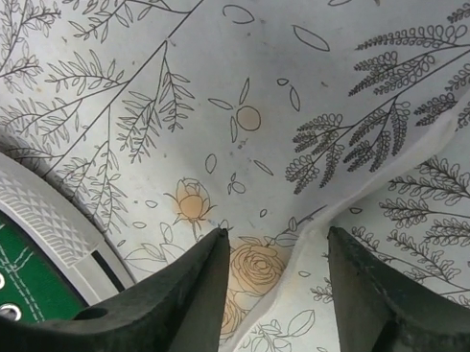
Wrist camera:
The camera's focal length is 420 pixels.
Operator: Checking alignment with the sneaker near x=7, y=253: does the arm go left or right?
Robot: left
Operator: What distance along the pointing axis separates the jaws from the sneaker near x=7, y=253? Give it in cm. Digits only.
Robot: 0.9
